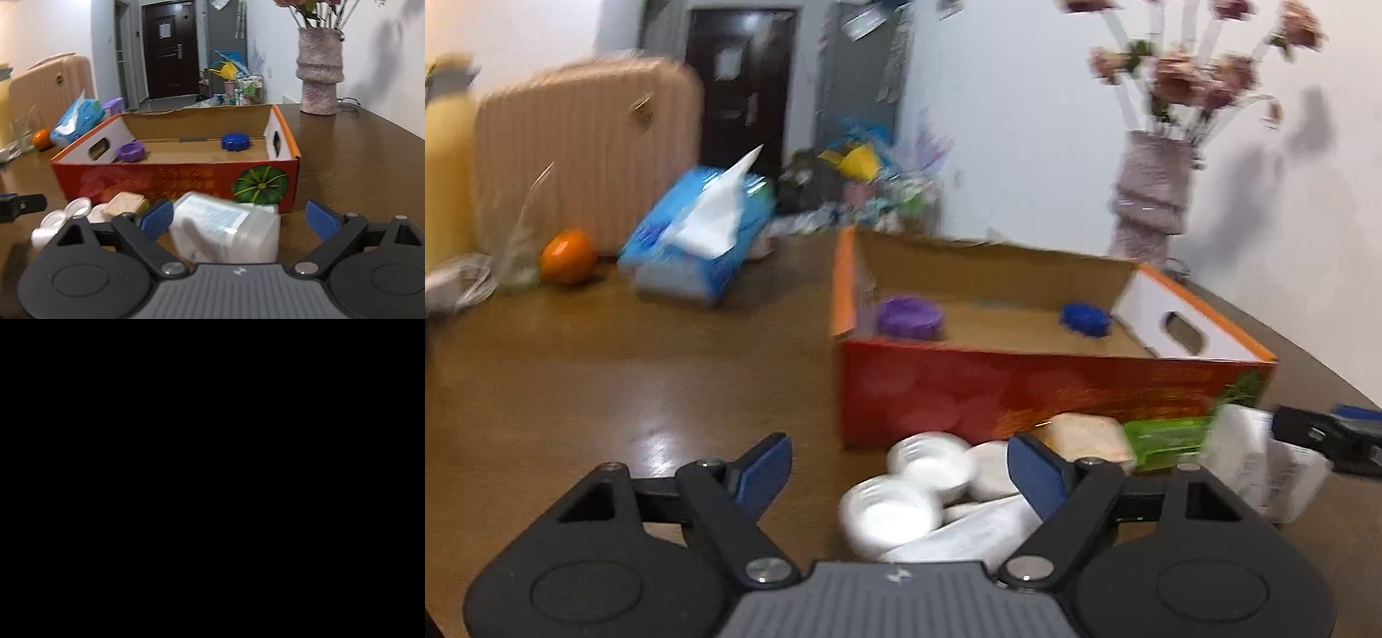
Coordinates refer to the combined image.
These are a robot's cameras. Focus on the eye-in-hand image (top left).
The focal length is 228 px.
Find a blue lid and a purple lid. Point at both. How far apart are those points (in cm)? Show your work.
Blue lid: pixel (236, 142), depth: about 40.7 cm
Purple lid: pixel (130, 151), depth: about 39.1 cm
Offset across the image: about 20.0 cm
Depth offset = 40.7 - 39.1 = 1.6 cm
Total distance = sqrt(offset across the image^2 + depth offset^2) = sqrt(20.0^2 + 1.6^2) = 20.1 cm
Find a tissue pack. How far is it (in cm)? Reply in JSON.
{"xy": [77, 118], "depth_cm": 41.2}
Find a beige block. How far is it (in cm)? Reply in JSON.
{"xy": [126, 204], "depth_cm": 22.2}
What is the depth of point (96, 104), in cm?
46.5
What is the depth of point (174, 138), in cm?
46.1
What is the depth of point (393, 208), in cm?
23.7
